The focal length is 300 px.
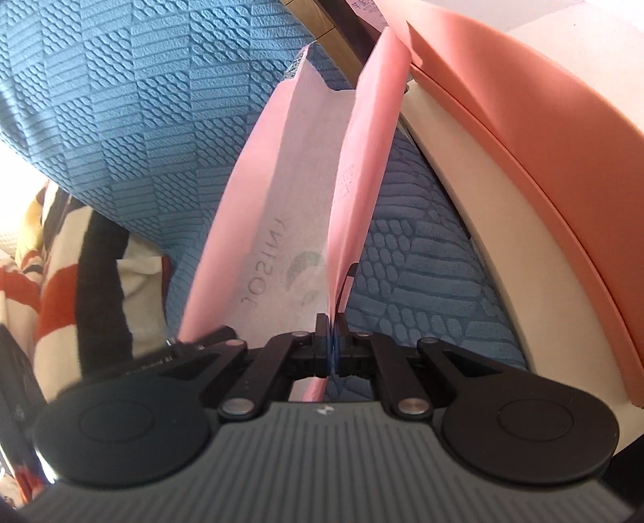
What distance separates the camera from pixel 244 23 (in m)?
0.203

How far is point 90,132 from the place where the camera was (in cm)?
24.1

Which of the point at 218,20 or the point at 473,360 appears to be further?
the point at 218,20

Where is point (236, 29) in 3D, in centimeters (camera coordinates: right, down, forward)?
(-7.9, -19.2, 20.8)

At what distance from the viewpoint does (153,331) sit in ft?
1.083

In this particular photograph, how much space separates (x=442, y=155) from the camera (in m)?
0.220

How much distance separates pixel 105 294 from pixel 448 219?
391mm

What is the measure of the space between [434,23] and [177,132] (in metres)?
0.270

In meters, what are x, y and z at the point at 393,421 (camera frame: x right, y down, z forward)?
(0.014, 0.035, 0.049)

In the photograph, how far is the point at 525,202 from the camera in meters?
0.165

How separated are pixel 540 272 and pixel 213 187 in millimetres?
345

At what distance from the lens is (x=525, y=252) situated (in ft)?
0.510

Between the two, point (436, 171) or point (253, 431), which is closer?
point (253, 431)

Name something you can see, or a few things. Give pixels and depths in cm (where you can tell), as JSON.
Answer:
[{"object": "blue textured cover", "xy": [121, 120], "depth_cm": 24.6}, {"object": "pink mailer bag", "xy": [282, 181]}]

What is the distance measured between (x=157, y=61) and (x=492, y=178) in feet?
1.021

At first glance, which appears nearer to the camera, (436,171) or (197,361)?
(197,361)

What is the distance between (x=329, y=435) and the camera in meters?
0.045

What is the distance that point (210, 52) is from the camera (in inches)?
8.66
